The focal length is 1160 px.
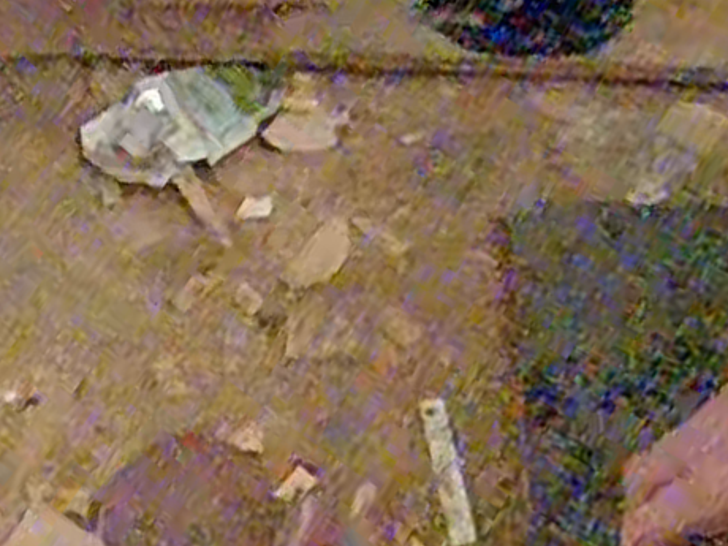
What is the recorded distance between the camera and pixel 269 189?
2.513 feet

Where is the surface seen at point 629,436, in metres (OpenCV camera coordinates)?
(0.147, 0.090, 0.689)

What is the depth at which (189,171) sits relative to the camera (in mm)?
761

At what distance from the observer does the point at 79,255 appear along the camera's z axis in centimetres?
74.5

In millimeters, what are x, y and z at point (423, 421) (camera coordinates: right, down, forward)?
(34, 87, 703)

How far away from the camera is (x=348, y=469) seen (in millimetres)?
684

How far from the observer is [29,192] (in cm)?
76.7

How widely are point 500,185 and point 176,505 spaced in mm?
285

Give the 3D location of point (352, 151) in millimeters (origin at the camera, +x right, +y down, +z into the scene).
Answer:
(-8, -82, 787)

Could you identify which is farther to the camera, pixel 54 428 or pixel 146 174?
pixel 146 174

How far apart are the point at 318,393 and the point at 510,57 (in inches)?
10.81

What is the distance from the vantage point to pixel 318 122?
2.608 ft

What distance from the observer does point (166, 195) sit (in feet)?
2.482

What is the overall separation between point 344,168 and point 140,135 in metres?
0.140

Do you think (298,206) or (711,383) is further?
(298,206)

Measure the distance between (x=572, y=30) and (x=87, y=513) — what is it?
0.457 metres

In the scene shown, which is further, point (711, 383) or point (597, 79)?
point (597, 79)

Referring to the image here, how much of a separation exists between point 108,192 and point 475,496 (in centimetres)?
30.2

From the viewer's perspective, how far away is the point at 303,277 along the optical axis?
746 millimetres

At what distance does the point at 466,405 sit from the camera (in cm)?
70.6

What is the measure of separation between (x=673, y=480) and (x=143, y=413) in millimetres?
299
